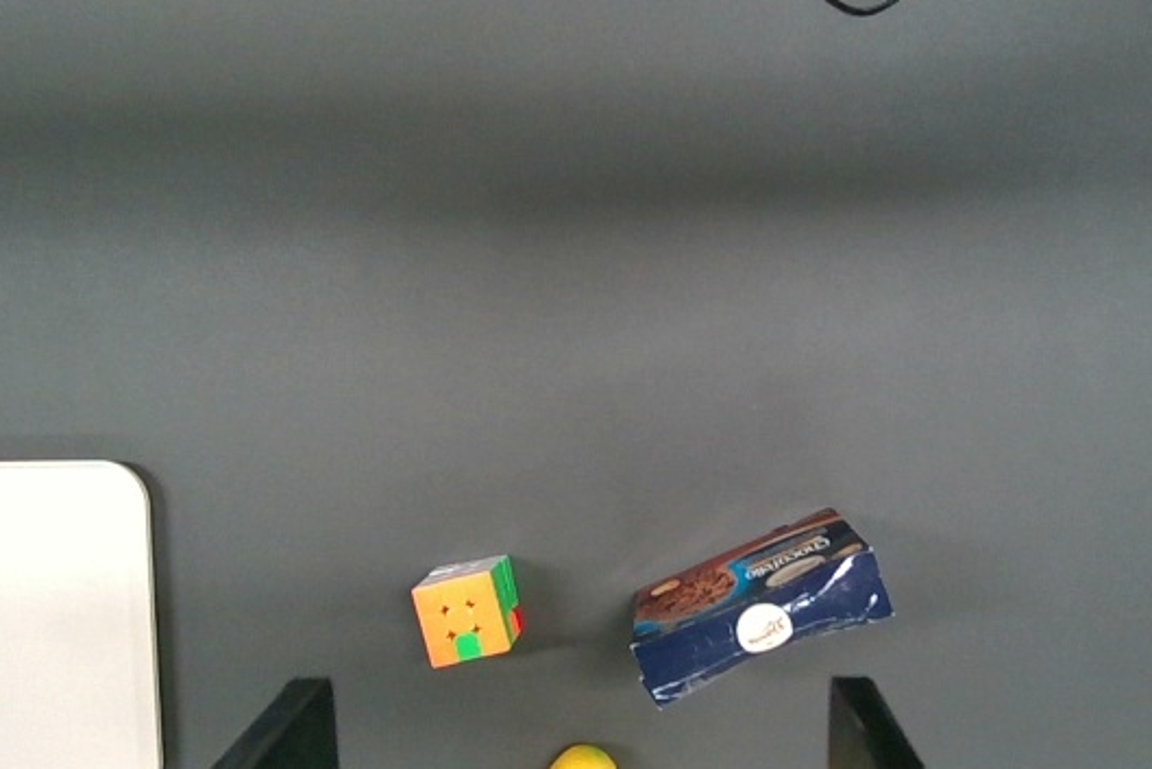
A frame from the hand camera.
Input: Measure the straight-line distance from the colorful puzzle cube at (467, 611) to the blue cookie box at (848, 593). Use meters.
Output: roughly 0.241 metres
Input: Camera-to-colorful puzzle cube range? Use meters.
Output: roughly 0.560 metres
